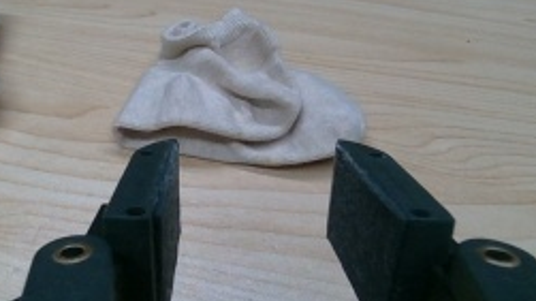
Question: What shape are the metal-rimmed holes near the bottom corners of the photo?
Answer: The metal-rimmed holes are round.

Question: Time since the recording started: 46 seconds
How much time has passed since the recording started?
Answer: 46 seconds

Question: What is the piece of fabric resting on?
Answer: The fabric is resting on a light wood-grain surface.

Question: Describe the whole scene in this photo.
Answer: A crumpled, pale sock lies on a light wood-grain surface. Two dark gripper jaws reach in from the bottom of the view, open with a gap between them.

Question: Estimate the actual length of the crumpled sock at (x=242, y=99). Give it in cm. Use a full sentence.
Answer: The longest visible dimension of the crumpled sock at (x=242, y=99) is 9.5 centimeters.

